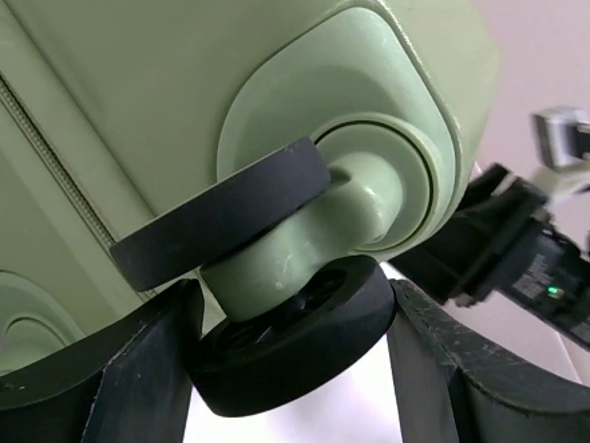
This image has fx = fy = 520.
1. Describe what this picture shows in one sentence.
A close-up shows black gripper fingers around a double caster wheel on a pale green suitcase with a zipper, with blurry black equipment in the background at the right.
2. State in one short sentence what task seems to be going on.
A gripper seems to be grasping or handling a caster wheel on a green suitcase.
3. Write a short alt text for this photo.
Black gripper fingers at the caster wheel of a pale green suitcase.
4. Length of the wheel seen at (289, 339)? Give it in metres. Tell me briefly.
0.049 m, roughly.
5. Estimate depth: the wheel seen at (289, 339). Give it in metres. Tell me briefly.
Somewhere near 0.108 m.
